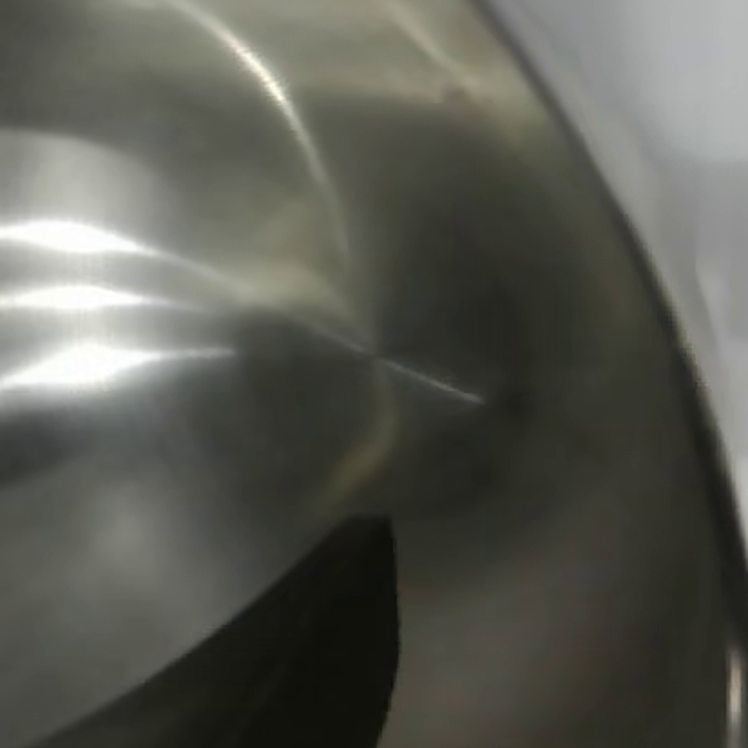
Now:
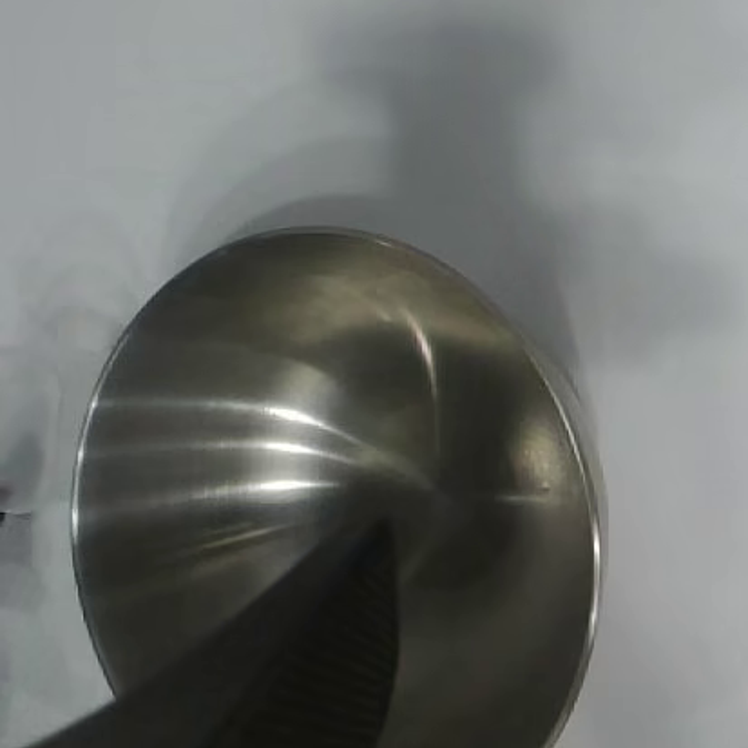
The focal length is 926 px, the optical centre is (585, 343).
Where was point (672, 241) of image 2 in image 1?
out of view
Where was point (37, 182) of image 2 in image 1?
out of view
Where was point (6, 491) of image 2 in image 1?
out of view
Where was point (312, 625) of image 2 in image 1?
on the gripper
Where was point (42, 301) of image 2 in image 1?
out of view
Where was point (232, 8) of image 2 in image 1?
out of view
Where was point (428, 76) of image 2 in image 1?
out of view
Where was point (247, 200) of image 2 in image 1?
out of view
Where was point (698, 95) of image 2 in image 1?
out of view
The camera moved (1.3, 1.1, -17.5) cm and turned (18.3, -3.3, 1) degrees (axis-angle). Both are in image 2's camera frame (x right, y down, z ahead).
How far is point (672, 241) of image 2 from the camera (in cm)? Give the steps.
Same point in image 1: out of view, so can't triangulate
Depth by eye ≈ 31.1 cm
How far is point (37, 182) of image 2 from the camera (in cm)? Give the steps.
Same point in image 1: out of view, so can't triangulate
Depth by eye ≈ 36.7 cm
